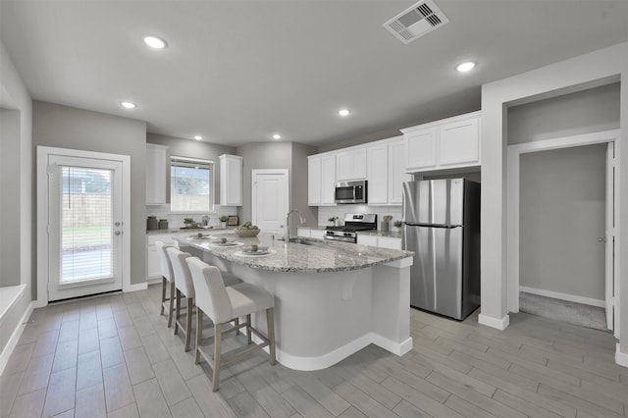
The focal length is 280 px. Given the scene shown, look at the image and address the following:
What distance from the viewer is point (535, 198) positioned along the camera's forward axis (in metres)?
4.16

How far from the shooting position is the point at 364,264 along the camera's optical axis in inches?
78.7

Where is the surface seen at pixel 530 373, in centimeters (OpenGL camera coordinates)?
(170, -129, -218)

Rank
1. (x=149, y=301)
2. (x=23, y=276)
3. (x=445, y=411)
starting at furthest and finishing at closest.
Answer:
(x=149, y=301) → (x=23, y=276) → (x=445, y=411)

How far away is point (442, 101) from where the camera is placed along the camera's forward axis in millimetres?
3539

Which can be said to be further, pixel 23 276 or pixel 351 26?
pixel 23 276

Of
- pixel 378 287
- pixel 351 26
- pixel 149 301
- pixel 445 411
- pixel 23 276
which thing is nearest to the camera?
pixel 445 411

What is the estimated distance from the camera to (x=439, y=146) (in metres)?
3.57

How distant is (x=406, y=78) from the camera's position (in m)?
2.94

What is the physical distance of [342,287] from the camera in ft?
7.54

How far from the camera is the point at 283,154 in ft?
19.0

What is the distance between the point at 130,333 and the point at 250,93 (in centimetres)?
295

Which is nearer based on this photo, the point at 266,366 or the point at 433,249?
the point at 266,366

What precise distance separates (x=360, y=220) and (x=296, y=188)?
150 cm

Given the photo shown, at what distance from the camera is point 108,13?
1.96 meters

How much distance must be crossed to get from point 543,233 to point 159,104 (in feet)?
18.7

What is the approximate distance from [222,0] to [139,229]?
3702 mm

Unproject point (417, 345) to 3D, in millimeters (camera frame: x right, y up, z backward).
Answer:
(968, -1280, -2604)

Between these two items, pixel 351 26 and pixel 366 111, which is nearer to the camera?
pixel 351 26

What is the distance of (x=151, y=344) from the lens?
2629 millimetres

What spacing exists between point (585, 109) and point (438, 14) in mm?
2029

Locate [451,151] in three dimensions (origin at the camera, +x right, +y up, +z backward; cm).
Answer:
(170, 71, -344)

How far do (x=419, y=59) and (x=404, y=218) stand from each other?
6.25 ft
